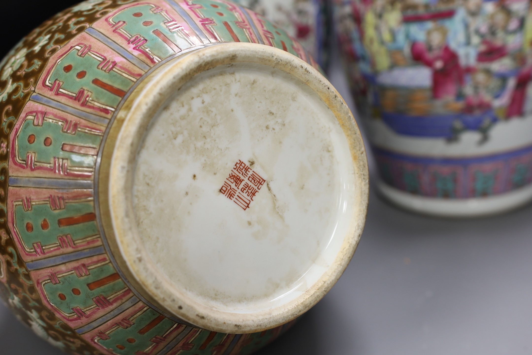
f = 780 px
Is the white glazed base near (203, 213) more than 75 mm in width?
yes
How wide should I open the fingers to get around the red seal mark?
About 16 mm, judging by the image.
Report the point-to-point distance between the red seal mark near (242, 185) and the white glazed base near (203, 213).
About 23 mm, straight-line.
